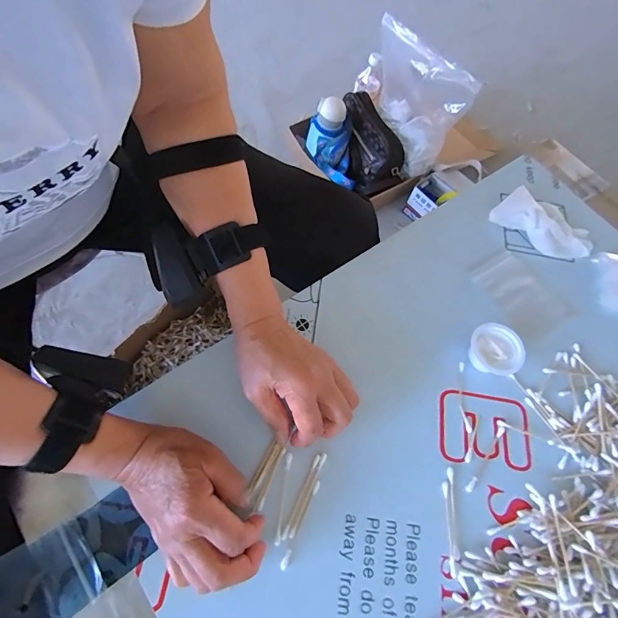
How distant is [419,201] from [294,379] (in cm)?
83.2

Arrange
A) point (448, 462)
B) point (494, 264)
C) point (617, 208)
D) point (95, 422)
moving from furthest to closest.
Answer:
point (617, 208) → point (494, 264) → point (448, 462) → point (95, 422)

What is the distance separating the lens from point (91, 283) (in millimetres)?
877

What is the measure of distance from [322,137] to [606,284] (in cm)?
71.6

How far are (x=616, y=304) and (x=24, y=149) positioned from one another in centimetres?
57.6

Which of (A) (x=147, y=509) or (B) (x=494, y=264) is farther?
(B) (x=494, y=264)

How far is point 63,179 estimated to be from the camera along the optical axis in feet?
0.676

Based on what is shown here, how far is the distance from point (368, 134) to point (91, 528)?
0.967m

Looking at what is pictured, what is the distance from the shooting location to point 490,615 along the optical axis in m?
0.303

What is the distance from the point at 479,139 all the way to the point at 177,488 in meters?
1.281

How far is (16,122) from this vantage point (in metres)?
0.169

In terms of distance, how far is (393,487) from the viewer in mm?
348

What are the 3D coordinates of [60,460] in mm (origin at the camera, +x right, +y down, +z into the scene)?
(-174, 106, 265)

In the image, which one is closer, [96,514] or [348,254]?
[96,514]

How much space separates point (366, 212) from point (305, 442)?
11.06 inches

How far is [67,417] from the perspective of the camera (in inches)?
10.59

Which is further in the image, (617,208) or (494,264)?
(617,208)

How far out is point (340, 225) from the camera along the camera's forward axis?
48.2cm

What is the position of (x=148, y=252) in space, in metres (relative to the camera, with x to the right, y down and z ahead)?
(-0.186, -0.066, 0.440)

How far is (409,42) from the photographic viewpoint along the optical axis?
0.828 m

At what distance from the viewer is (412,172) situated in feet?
3.311

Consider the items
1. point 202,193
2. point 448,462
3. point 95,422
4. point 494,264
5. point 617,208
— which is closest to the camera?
point 95,422

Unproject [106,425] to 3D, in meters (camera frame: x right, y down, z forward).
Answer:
(-0.153, 0.088, 0.287)
